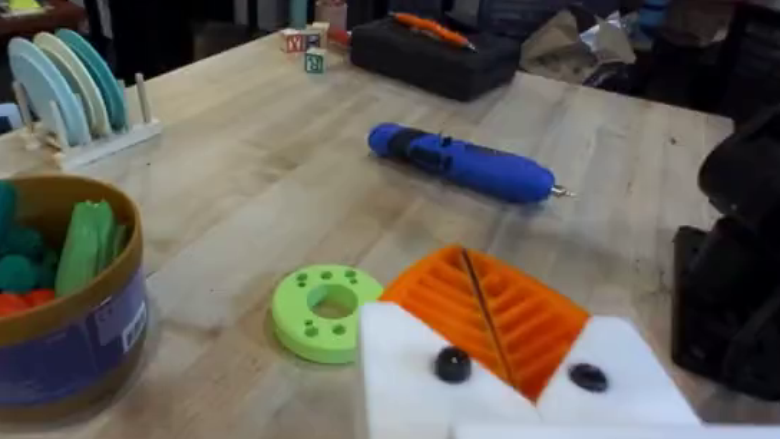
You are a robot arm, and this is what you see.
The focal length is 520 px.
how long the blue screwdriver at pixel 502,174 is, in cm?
23.0 cm, roughly.
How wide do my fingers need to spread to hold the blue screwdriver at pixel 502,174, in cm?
My estimate is 4.3 cm.
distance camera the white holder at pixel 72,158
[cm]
Around 54.4 cm.
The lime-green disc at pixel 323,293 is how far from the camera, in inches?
The lime-green disc at pixel 323,293 sits about 15.8 in away.
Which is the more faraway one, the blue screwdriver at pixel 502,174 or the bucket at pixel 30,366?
The blue screwdriver is the farther one.
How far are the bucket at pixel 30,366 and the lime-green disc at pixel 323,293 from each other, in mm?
Roughly 200 mm.
